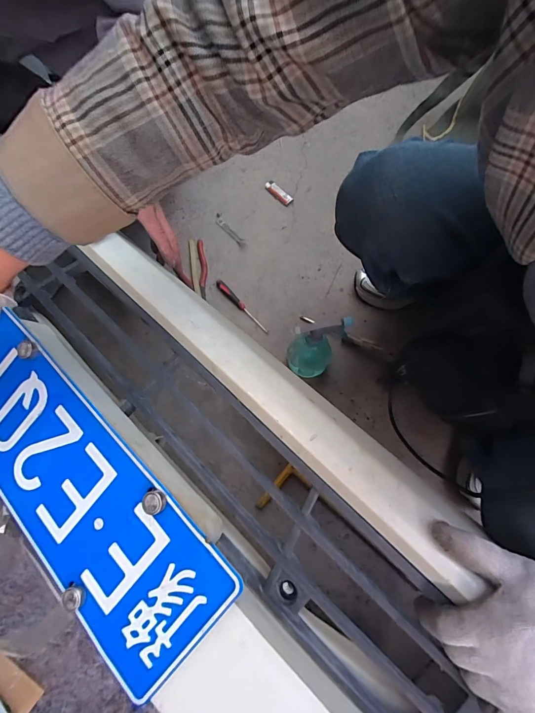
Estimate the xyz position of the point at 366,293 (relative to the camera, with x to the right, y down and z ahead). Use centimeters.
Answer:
(21.6, -13.7, 75.9)

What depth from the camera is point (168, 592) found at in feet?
0.977

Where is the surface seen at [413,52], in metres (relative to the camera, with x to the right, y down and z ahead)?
(0.073, -0.153, 0.176)

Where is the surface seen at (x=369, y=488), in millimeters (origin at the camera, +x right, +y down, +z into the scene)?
(92, 119, 313)

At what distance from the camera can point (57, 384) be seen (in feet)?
1.216

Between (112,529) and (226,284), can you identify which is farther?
(226,284)

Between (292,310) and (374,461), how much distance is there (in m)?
0.488

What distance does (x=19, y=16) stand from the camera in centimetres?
46.4

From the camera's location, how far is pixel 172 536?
306mm

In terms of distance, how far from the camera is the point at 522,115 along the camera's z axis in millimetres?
161

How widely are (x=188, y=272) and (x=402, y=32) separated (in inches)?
26.67

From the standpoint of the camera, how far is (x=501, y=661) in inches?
9.80

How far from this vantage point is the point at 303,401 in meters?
0.352

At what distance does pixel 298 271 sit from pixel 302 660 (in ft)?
2.271

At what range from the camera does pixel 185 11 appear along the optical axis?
196 mm

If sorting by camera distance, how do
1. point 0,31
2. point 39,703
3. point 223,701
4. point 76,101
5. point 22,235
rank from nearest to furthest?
point 76,101, point 22,235, point 223,701, point 0,31, point 39,703

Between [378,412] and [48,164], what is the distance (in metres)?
0.645

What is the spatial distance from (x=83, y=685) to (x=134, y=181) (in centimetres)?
74.2

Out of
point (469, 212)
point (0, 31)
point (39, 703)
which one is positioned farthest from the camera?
point (39, 703)

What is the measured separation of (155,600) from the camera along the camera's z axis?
0.984 feet

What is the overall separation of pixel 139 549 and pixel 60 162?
0.308 m

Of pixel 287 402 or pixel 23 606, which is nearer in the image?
pixel 287 402

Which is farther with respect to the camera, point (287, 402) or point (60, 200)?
point (287, 402)
